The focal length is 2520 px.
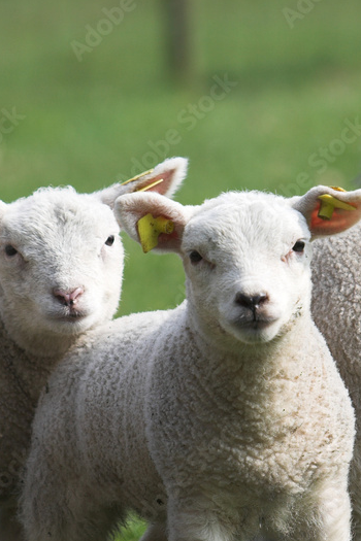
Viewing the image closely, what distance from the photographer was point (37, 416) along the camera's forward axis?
23.7 ft

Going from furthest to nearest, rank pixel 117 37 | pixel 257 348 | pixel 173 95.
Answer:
pixel 117 37 → pixel 173 95 → pixel 257 348

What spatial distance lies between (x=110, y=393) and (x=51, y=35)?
29.3 meters

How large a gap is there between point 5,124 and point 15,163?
246 cm

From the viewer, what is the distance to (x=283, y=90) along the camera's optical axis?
1070 inches

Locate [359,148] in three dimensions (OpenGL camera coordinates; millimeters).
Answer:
(1571, 1068, -22172)

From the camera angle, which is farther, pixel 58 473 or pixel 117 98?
pixel 117 98

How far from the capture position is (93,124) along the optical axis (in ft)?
80.9

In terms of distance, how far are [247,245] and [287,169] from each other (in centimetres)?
1484

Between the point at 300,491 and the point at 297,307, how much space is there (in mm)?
460

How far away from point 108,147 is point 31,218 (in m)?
15.7

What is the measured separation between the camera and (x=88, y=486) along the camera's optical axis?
688 centimetres

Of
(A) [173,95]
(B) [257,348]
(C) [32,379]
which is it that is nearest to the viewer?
(B) [257,348]

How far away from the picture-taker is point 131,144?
74.9 ft

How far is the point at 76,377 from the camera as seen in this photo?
23.4 feet

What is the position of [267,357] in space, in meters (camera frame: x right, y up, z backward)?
(0.21, -0.21, -6.12)

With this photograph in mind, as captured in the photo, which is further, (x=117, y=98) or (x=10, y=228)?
(x=117, y=98)

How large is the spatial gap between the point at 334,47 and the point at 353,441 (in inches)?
957

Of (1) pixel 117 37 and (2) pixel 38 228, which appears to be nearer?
(2) pixel 38 228

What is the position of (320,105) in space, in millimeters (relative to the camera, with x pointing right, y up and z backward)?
(1361, 1607, -24615)

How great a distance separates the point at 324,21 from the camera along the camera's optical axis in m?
34.8

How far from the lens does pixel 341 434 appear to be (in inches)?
249

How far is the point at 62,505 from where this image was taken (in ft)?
23.0
